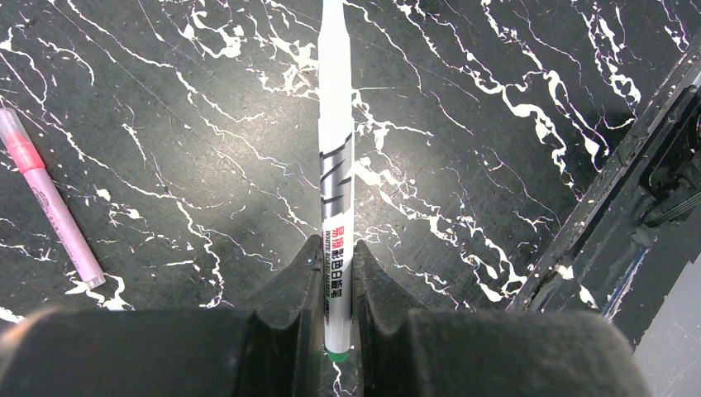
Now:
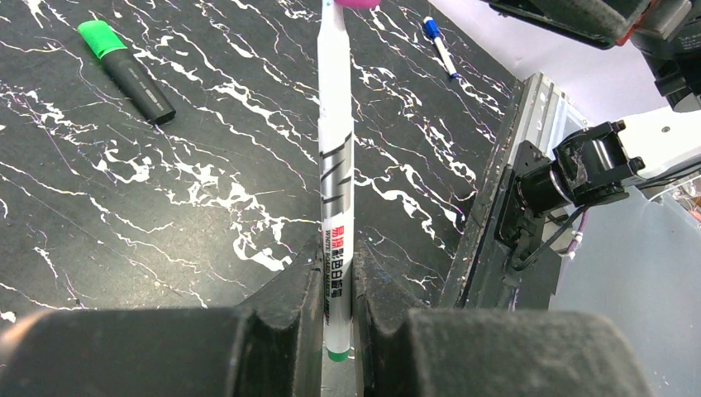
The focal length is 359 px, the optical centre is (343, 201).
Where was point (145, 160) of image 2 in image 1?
[237, 30]
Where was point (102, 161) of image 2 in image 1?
[188, 26]
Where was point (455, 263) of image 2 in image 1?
[579, 206]
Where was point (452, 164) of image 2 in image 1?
[614, 77]
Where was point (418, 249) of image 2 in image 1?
[540, 183]
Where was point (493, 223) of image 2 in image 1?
[642, 164]
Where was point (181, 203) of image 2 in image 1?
[274, 89]
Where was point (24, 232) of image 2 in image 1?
[111, 105]
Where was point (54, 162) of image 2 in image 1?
[137, 22]
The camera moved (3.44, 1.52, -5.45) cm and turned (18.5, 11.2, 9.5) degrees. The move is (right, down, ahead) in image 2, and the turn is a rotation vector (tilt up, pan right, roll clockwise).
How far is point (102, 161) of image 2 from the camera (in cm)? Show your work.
In image 1: (188, 26)
Lens distortion: small
Without the rotation = (188, 26) rotated by (-18.5, -11.2, -9.5) degrees = (96, 175)
Disparity in y = 175 - 161 = 14 px
Pixels from centre = 175 - 201 = -26 px
Depth = (focal length · move down - pixels from centre · move ahead) / disparity = (359 · 1.52 - (-26) · (-5.45)) / 14 = (545.68 - 141.7) / 14 = 403.98 / 14 = 28.9 cm
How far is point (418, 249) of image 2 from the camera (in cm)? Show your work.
In image 1: (540, 183)
Lens distortion: small
Without the rotation = (540, 183) rotated by (-18.5, -11.2, -9.5) degrees = (464, 272)
Disparity in x = 464 - 418 = 46 px
Pixels from centre = 464 - 343 = 121 px
Depth = (focal length · move right - pixels from centre · move ahead) / disparity = (359 · 3.44 - 121 · (-5.45)) / 46 = (1234.96 - (-659.45)) / 46 = 1894.41 / 46 = 41.2 cm
